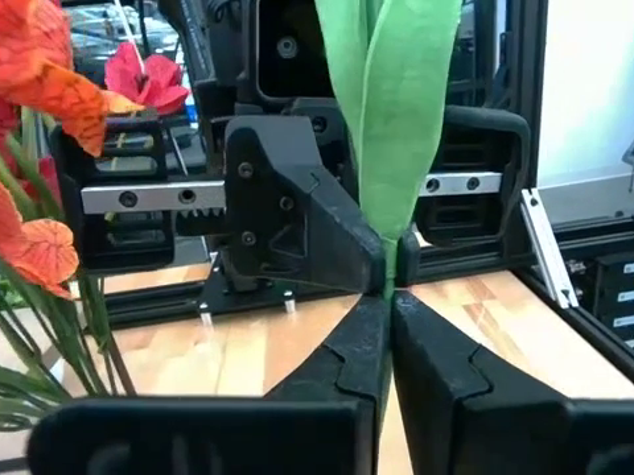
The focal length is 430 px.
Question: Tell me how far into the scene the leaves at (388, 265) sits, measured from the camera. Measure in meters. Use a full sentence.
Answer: From the viewpoint of this photo, the leaves at (388, 265) is 0.108 m away.

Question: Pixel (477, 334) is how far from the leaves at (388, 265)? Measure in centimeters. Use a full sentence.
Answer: The 3D distance between the leaves at (388, 265) and pixel (477, 334) comes to 39.4 cm.

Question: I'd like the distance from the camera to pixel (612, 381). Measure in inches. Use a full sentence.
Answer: From where the picture was taken, pixel (612, 381) is about 14.4 in away.

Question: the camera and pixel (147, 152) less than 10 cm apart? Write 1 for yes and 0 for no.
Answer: 0

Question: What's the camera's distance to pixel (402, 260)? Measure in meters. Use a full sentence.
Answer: In camera coordinates, pixel (402, 260) has a depth of 0.108 m.

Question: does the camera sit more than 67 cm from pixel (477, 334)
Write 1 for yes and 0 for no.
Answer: 0

